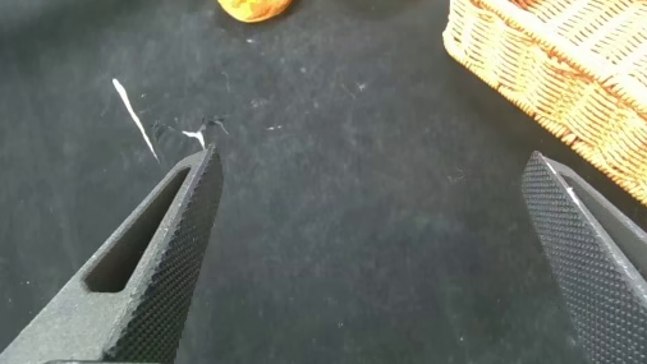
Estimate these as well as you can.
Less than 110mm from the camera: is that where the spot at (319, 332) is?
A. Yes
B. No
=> B
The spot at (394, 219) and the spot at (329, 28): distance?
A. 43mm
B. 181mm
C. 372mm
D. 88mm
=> B
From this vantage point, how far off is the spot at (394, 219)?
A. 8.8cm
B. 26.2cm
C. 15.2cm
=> B
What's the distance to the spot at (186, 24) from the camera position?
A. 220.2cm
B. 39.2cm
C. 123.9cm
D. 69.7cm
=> B
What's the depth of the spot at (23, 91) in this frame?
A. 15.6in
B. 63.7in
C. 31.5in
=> A
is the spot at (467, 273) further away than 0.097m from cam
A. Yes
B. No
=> A
